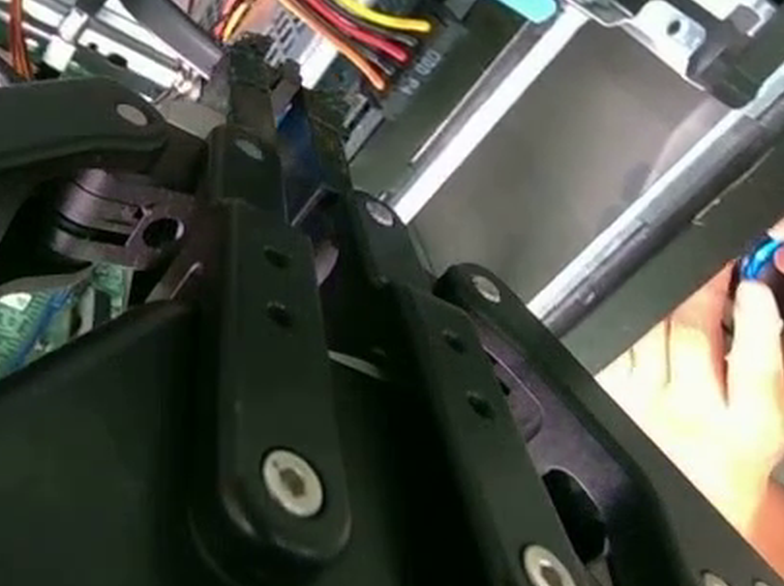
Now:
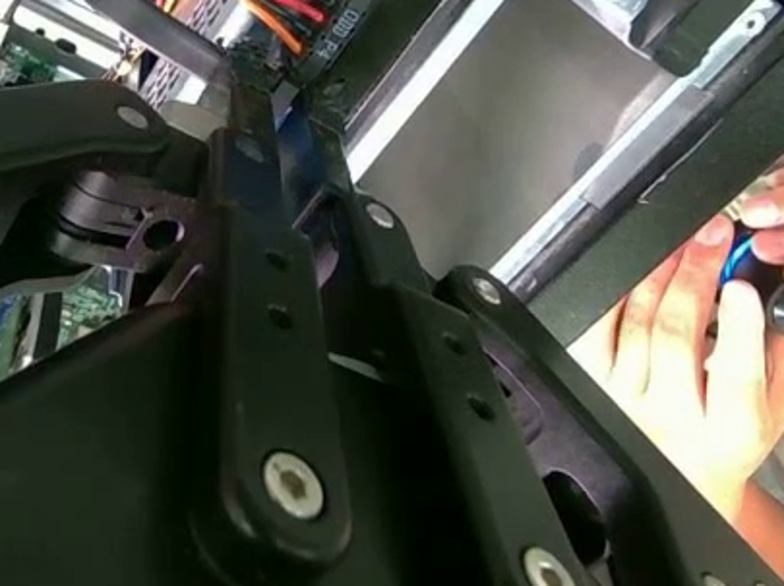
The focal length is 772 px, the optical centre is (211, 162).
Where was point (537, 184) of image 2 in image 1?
[587, 201]
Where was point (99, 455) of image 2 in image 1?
on the gripper
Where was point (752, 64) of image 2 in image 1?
out of view
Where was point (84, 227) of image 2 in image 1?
on the gripper
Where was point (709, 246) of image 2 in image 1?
hidden
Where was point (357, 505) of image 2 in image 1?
on the gripper
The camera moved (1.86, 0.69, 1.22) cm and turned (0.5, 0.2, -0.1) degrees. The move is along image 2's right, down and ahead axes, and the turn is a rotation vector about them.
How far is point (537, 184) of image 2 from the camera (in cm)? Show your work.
Same point in image 1: (587, 201)
Lens distortion: small
With the camera's turn undone = (587, 201) rotated by (-0.5, -0.2, 0.1) degrees = (584, 208)
Disparity in x = 584 - 537 = 47 px
Pixels from centre = 584 - 211 = 373 px
Depth = (focal length * move right - pixels from centre * move ahead) / disparity = (772 * 1.86 - 373 * 1.22) / 47 = (1435.92 - 455.06) / 47 = 980.86 / 47 = 20.9 cm
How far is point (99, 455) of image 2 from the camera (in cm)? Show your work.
Same point in image 1: it moves with the camera, so can't triangulate
Depth: about 6.7 cm
